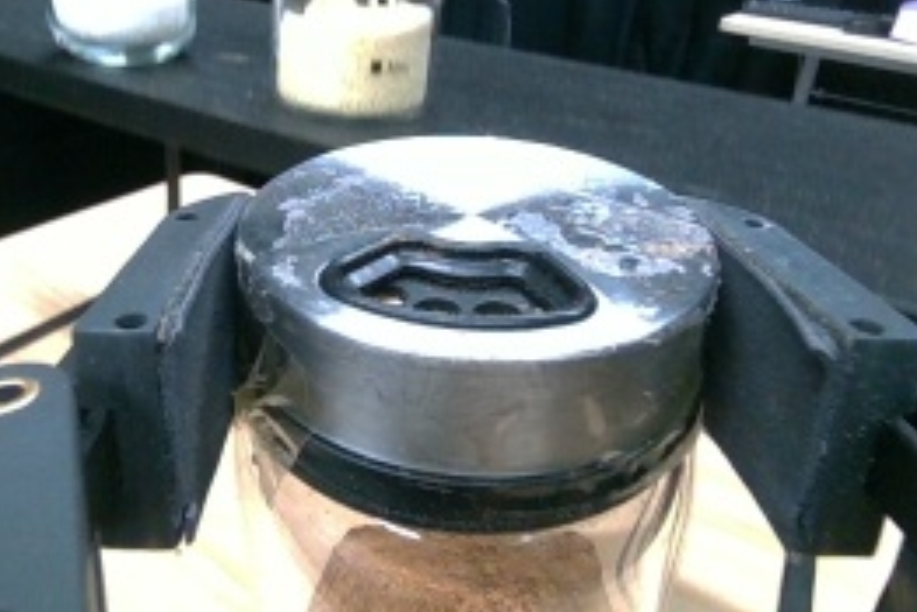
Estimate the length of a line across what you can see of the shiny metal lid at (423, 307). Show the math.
True size ≈ 4.6 cm
Endpoints: (253, 307), (708, 307)
Apparent size = 708 - 253 = 455 px
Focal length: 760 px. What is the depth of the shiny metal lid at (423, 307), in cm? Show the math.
Depth = focal length · true size / apparent size = 760 · 4.6 / 455 = 7.7 cm
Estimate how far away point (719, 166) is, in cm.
25.0
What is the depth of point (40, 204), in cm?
145.5
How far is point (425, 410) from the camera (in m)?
0.068
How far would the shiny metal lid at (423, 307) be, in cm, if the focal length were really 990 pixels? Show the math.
Depth = focal length · true size / apparent size = 990 · 4.6 / 455 = 10.0 cm
